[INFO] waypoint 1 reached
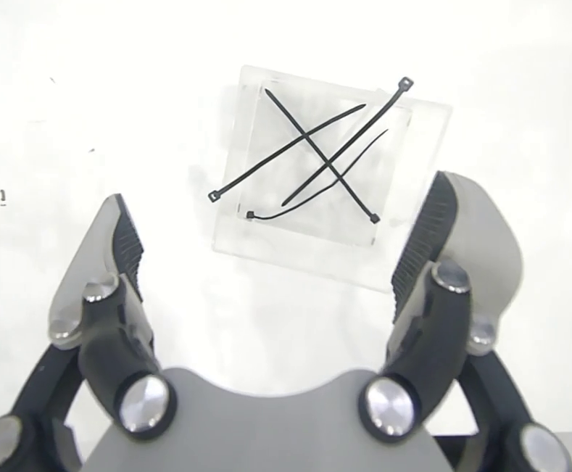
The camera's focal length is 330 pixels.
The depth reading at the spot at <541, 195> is 19 centimetres.
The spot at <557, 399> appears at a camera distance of 24 centimetres.
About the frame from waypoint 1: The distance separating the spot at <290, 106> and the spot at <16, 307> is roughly 26 centimetres.
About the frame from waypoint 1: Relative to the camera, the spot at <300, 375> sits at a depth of 26 centimetres.
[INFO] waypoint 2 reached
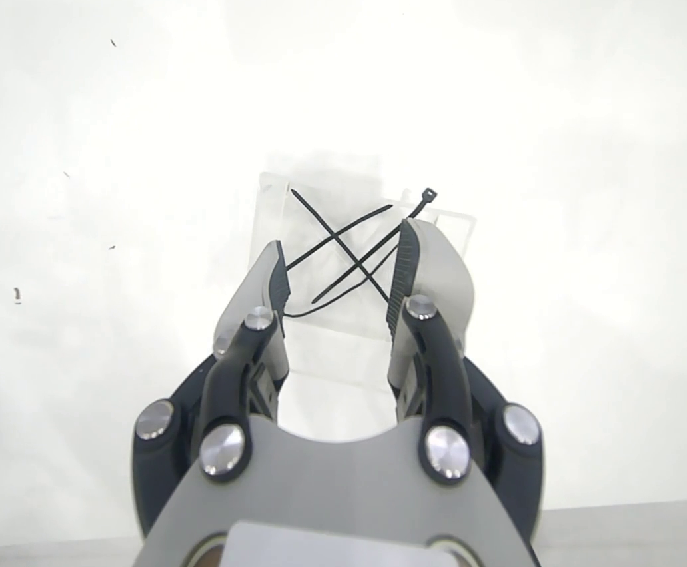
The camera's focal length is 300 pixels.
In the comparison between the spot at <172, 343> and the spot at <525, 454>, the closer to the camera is the spot at <525, 454>.
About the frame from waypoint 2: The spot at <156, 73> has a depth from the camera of 14 centimetres.
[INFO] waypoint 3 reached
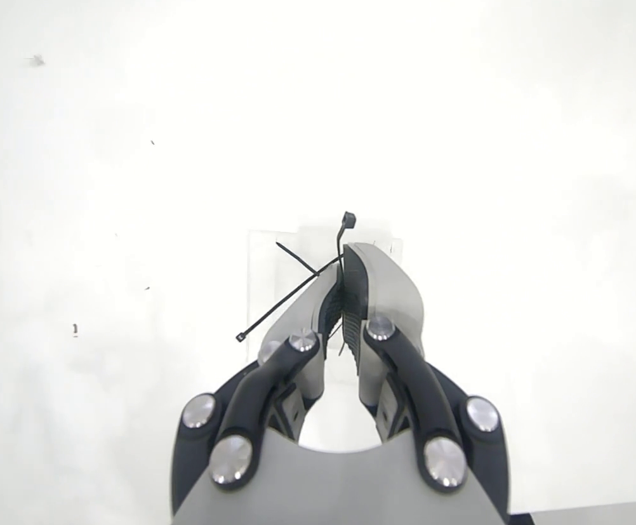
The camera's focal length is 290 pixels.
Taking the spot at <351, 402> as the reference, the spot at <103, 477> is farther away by 5 centimetres.
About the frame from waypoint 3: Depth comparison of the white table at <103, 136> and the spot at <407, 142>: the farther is the white table at <103, 136>.
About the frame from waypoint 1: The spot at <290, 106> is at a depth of 18 centimetres.
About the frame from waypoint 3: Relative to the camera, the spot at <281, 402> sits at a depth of 8 centimetres.
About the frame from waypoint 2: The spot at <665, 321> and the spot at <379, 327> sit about 17 centimetres from each other.
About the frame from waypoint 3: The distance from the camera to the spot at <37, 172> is 25 centimetres.
